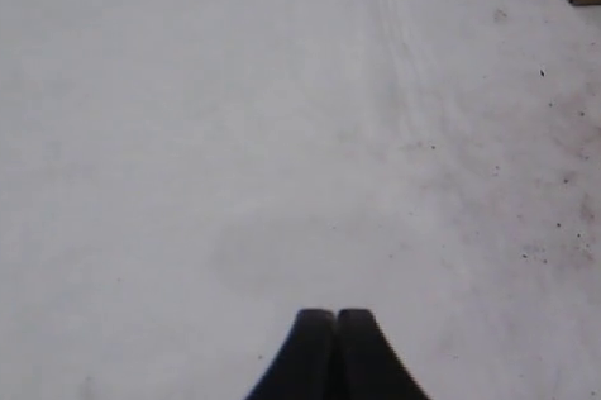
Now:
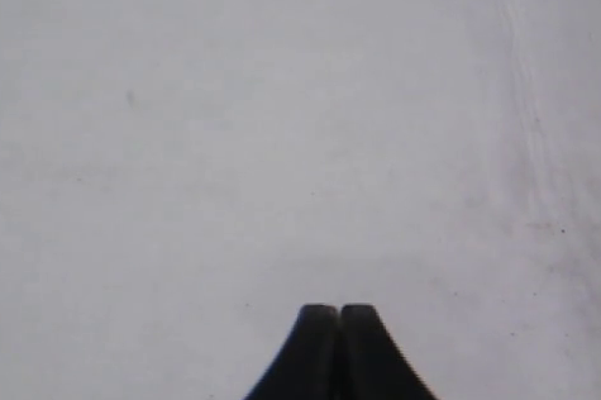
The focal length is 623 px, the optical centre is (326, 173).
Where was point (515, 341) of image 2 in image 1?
[394, 262]
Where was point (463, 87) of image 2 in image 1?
[329, 24]
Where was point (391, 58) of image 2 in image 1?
[253, 7]
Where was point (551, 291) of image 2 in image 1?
[426, 208]
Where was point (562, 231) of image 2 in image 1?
[434, 148]
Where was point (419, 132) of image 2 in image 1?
[287, 76]
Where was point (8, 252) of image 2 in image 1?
out of view
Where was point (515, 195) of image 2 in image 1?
[387, 121]
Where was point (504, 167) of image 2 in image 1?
[374, 96]
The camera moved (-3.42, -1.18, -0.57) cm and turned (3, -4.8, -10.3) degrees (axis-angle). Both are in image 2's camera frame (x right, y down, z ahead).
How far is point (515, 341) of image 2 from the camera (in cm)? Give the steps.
Match in image 1: (394, 262)
Lens distortion: small
Without the rotation = (394, 262) rotated by (-3, 4.8, 10.3) degrees = (428, 312)
Shift in x = 428 - 515 = -87 px
Pixels from centre = 428 - 326 = 102 px
Depth = (focal length * move right - pixels from centre * move ahead) / shift = (623 * (-3.42) - 102 * (-0.57)) / (-87) = (-2130.66 - (-58.14)) / (-87) = -2072.52 / (-87) = 23.8 cm
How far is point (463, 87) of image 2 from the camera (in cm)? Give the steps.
Match in image 1: (329, 24)
Lens distortion: small
Without the rotation = (329, 24) rotated by (-3, 4.8, 10.3) degrees = (404, 65)
Shift in x = 404 - 463 = -59 px
Pixels from centre = 404 - 326 = 78 px
Depth = (focal length * move right - pixels from centre * move ahead) / shift = (623 * (-3.42) - 78 * (-0.57)) / (-59) = (-2130.66 - (-44.46)) / (-59) = -2086.2 / (-59) = 35.4 cm
